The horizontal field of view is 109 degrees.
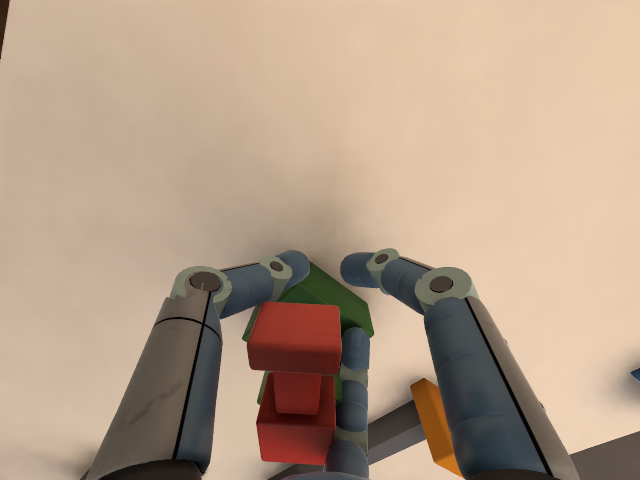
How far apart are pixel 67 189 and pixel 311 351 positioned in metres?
0.204

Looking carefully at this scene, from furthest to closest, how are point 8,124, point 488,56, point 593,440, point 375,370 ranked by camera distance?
point 593,440, point 375,370, point 8,124, point 488,56

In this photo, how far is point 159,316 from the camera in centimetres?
6.5

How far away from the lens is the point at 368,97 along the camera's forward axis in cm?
12.8

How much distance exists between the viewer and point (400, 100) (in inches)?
5.04

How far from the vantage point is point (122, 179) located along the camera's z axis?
0.153 metres

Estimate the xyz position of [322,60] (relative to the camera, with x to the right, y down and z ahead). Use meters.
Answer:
(0.001, -0.096, 0.121)

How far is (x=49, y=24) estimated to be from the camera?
119 millimetres

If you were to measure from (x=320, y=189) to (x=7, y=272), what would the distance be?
272mm

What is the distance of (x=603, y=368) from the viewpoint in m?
0.217

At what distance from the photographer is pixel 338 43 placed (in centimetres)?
11.8

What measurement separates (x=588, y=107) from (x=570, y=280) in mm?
124

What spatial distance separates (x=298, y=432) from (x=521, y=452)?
0.303 ft

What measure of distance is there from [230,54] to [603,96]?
20.4 cm

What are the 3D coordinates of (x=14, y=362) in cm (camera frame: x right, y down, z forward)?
(-32.6, 13.1, 24.3)

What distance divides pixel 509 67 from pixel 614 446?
8.864ft

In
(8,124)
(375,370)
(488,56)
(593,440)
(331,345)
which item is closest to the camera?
(331,345)

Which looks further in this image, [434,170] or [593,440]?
[593,440]

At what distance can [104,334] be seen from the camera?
21.9 cm

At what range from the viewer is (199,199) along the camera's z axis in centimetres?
15.7

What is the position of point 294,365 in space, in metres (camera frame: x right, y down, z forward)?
(-0.009, 0.043, 0.078)

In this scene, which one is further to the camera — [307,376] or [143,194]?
[143,194]
